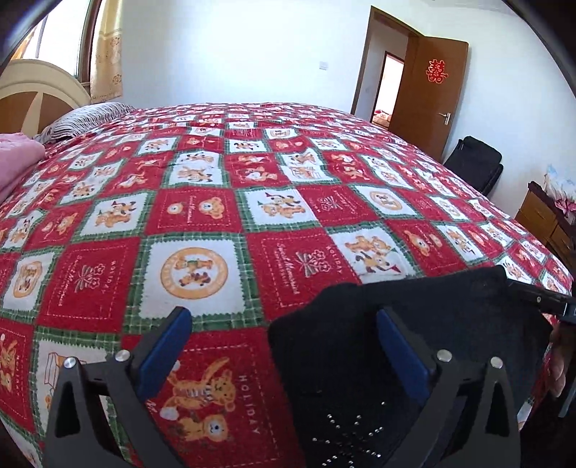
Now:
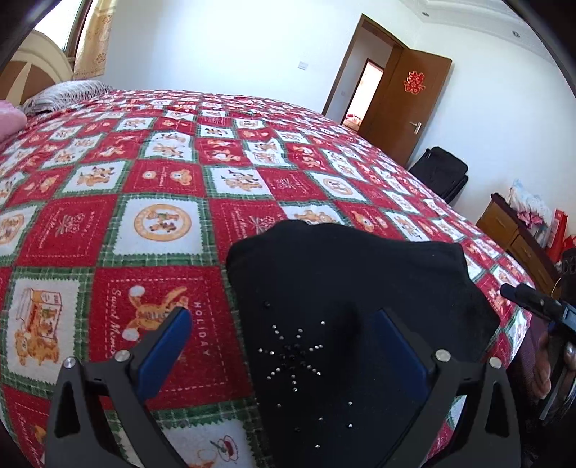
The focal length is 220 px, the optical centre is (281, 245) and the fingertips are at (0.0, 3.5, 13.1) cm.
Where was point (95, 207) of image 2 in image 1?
[115, 255]
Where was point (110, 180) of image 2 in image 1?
[131, 219]
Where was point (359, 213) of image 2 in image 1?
[413, 232]
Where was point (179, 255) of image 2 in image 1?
[217, 316]
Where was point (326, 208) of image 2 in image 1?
[378, 231]
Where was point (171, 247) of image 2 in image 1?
[207, 306]
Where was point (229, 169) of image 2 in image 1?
[265, 191]
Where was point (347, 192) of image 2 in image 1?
[396, 206]
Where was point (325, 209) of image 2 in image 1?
[378, 233]
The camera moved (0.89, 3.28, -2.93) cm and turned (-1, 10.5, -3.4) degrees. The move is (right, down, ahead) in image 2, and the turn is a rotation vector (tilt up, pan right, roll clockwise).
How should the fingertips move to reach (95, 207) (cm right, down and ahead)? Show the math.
Same point in image 1: (115, 255)
Lens distortion: too large to triangulate
Depth ≈ 15.0 cm
Right of the camera ≈ -17.5 cm
Down from the camera ≈ -3.6 cm
From the fingertips = (right, down, depth) - fingertips = (-17.5, -3.6, 15.0) - (0.0, 3.5, 13.1) = (-17.5, -7.1, 1.9) cm
If I closed now, would that point be between the fingertips? no
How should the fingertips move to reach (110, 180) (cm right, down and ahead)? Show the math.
Same point in image 1: (131, 219)
Lens distortion: too large to triangulate
Depth ≈ 18.4 cm
Right of the camera ≈ -19.2 cm
Down from the camera ≈ -7.2 cm
From the fingertips = (right, down, depth) - fingertips = (-19.2, -7.2, 18.4) - (0.0, 3.5, 13.1) = (-19.2, -10.7, 5.3) cm
If I closed now, would that point be between the fingertips? no
